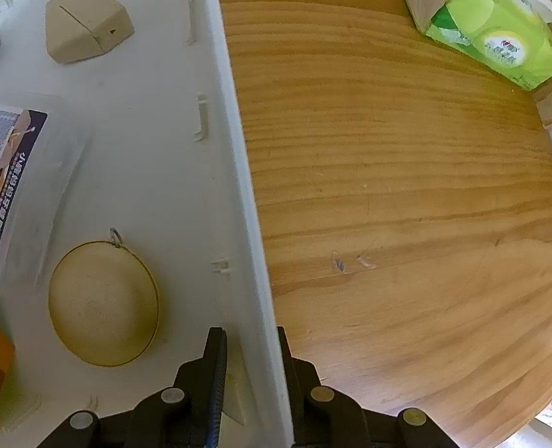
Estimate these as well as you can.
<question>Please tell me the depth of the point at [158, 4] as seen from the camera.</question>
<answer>approx. 16.2 cm</answer>
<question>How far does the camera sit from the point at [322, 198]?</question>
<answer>approx. 16.0 cm</answer>
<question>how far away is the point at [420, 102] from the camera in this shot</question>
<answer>approx. 17.9 cm</answer>
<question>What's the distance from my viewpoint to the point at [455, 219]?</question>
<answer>approx. 17.2 cm</answer>
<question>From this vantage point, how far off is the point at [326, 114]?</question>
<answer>approx. 16.6 cm</answer>
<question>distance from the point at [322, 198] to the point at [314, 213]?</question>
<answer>approx. 1.0 cm</answer>
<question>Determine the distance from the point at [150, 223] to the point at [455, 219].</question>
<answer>approx. 18.3 cm</answer>
